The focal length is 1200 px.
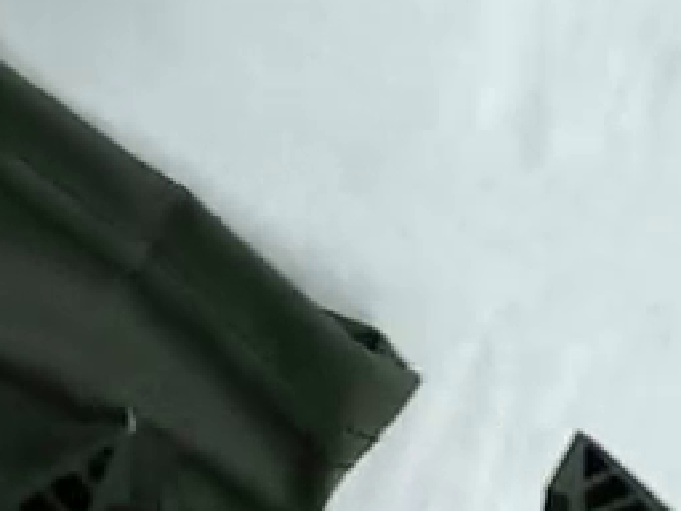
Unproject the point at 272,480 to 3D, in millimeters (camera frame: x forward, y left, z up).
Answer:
(194, 11, -36)

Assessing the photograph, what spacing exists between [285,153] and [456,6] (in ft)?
0.113

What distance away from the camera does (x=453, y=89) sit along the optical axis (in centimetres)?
19.3

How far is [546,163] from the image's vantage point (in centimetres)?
19.7

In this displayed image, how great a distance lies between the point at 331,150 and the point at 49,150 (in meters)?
0.045

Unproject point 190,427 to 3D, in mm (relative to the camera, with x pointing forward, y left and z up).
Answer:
(192, 24, -28)

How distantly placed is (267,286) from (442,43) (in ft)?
0.152

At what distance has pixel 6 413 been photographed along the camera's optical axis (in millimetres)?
190

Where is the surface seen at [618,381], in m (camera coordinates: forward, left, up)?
(0.208, -0.047, -0.021)

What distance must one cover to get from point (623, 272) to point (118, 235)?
8.3 centimetres

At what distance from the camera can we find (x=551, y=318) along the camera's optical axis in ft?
0.670

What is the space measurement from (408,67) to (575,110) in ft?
0.090

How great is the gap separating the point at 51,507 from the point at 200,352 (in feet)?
0.248

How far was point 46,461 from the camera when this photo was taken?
0.633 ft

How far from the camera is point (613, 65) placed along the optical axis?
0.635 feet

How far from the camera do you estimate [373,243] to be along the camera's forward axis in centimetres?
19.8

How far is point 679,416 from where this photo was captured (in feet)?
0.691

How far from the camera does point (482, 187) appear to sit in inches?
7.77
